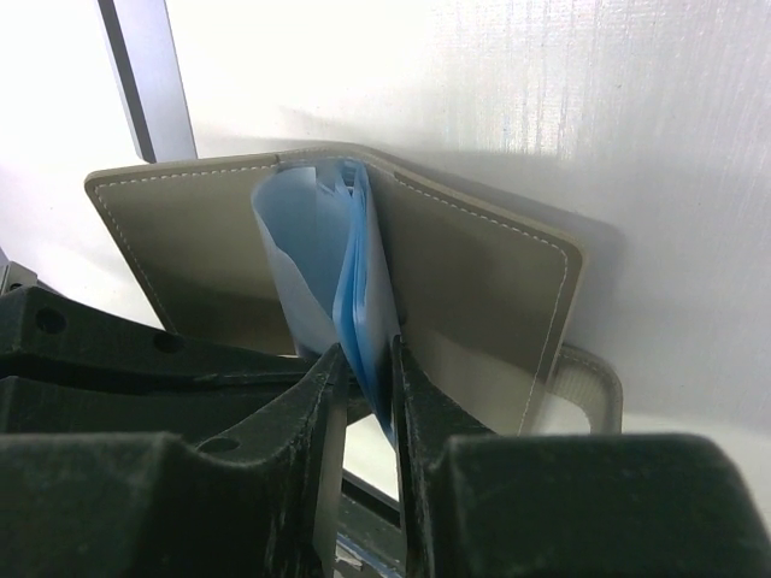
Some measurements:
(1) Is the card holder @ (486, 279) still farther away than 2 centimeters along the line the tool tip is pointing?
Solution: Nope.
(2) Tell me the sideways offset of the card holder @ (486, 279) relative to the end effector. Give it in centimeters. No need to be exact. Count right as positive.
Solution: 3
